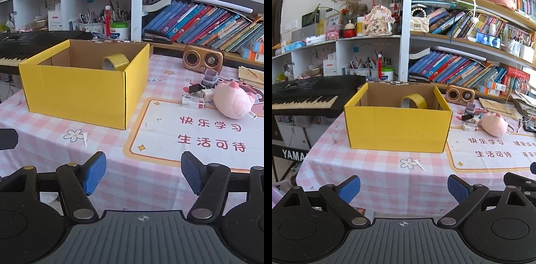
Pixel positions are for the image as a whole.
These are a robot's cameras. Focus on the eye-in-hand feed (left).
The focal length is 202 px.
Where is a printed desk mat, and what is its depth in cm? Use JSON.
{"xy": [230, 138], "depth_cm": 36.4}
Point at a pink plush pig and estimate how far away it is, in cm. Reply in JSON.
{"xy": [231, 101], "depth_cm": 38.2}
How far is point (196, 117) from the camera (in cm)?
42.2
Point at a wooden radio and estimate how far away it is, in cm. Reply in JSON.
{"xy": [203, 59], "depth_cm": 62.2}
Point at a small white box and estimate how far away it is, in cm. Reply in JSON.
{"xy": [193, 101], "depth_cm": 45.4}
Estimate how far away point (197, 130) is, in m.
0.385
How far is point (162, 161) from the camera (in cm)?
31.4
